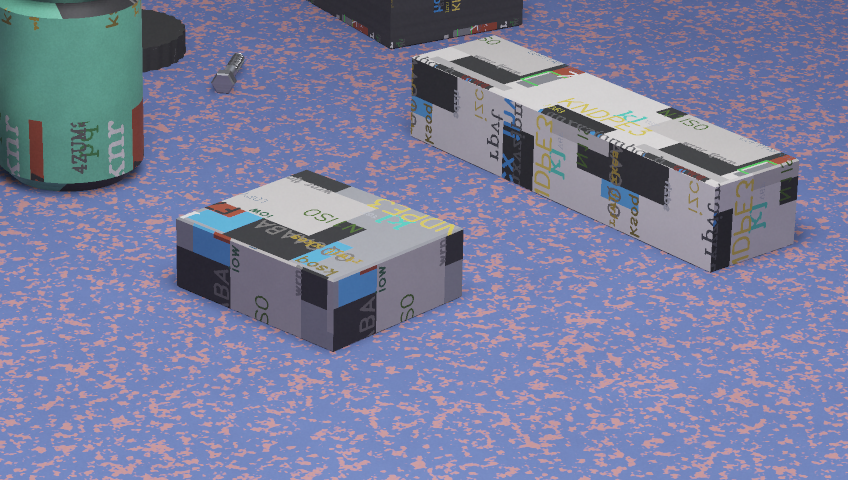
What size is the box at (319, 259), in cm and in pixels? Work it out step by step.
Physical span ≈ 10.0 cm
Edges: (191, 212), (440, 305)
Span in pixels = √((440 - 191)² + (305 - 212)²) = 266 px
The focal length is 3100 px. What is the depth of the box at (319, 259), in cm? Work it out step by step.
Depth = focal length × physical span / span in pixels = 3100 × 10.0 / 266 = 116.5 cm
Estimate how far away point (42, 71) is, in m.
1.24
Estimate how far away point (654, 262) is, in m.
1.21
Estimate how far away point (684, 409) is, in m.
1.09
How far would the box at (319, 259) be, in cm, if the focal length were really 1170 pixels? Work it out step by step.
Depth = focal length × physical span / span in pixels = 1170 × 10.0 / 266 = 44.0 cm
